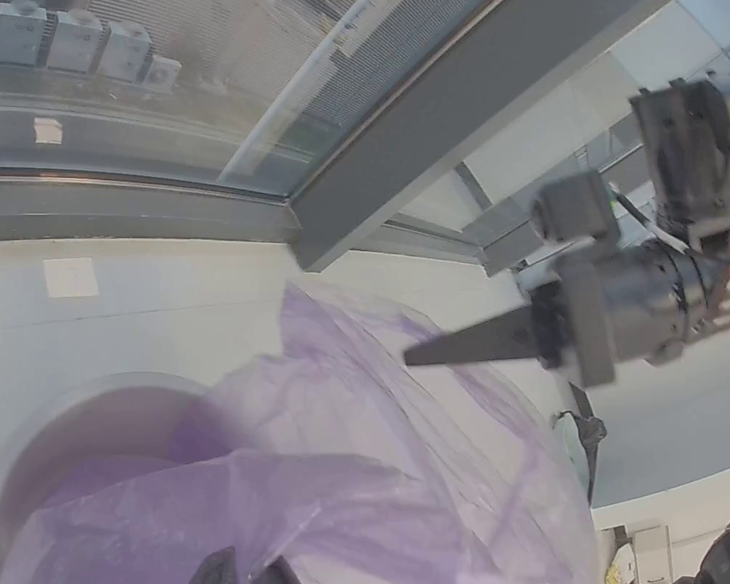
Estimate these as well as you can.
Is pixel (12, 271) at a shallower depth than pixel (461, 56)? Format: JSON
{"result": true}
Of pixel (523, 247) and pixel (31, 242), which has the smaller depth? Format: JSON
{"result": "pixel (31, 242)"}
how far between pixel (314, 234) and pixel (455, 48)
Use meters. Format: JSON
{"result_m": 0.436}
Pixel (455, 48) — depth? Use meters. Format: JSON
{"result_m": 0.616}
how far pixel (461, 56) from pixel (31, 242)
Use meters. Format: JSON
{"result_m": 0.720}
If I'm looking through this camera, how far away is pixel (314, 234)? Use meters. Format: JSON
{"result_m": 0.797}
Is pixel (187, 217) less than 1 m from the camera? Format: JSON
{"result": true}
